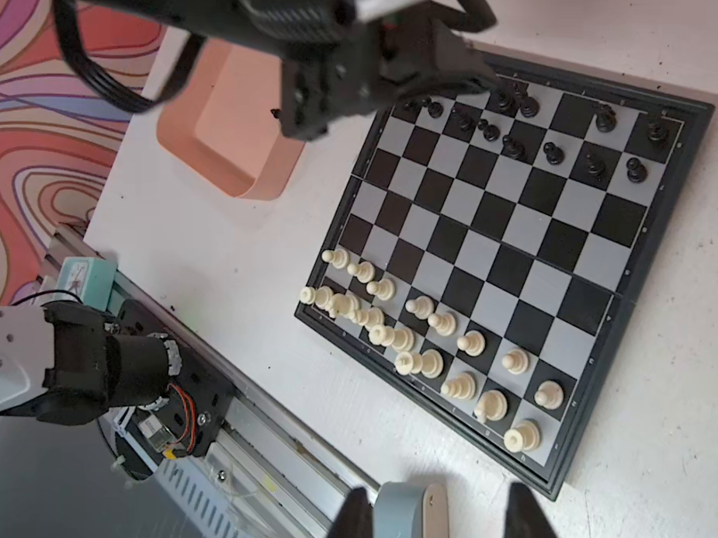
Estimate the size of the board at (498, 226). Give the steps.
Real span ≈ 24.7 cm
Edges: (425, 408), (561, 70)
Span in the image = √((561 - 425)² + (408 - 70)²) = 364 px
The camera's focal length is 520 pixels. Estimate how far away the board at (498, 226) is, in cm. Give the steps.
Depth = focal length · real span / span in the image = 520 · 24.7 / 364 = 35.3 cm
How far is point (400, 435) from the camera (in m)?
0.402
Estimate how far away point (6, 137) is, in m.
0.637
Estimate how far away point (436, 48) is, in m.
0.208
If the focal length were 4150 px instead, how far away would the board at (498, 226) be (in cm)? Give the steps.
Depth = focal length · real span / span in the image = 4150 · 24.7 / 364 = 281.6 cm
